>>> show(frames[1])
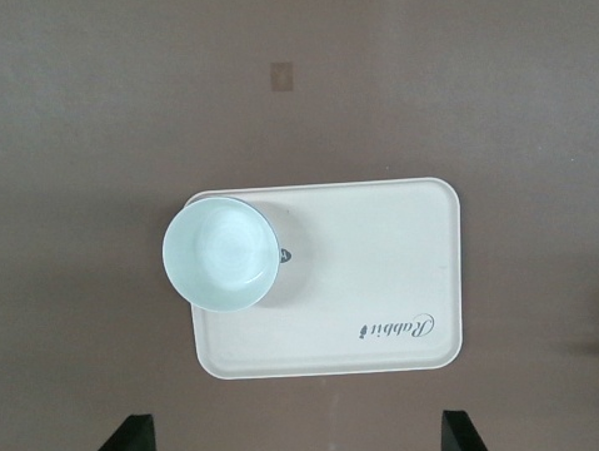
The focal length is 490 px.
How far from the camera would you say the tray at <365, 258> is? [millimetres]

544

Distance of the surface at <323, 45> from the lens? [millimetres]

517

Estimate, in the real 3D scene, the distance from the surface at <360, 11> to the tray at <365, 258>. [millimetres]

263

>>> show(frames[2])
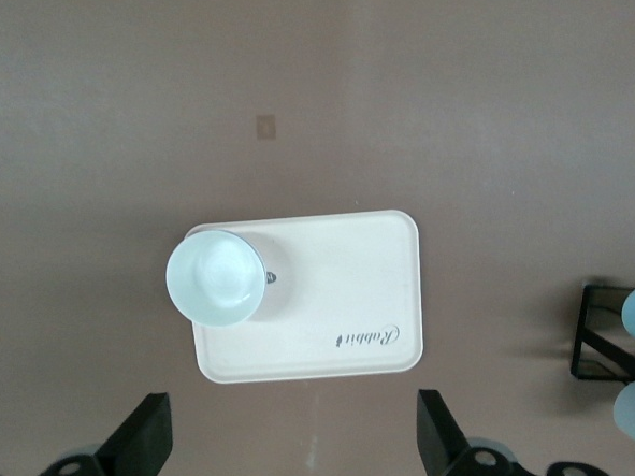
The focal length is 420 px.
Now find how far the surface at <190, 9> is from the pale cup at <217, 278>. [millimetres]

337

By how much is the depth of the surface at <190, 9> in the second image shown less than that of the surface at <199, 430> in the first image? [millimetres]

84

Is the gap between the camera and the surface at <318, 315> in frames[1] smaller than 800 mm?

yes

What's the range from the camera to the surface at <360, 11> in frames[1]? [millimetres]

508

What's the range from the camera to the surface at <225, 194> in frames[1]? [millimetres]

548

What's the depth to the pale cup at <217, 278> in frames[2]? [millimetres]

545

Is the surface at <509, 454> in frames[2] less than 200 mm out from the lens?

no

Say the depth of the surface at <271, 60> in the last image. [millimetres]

518

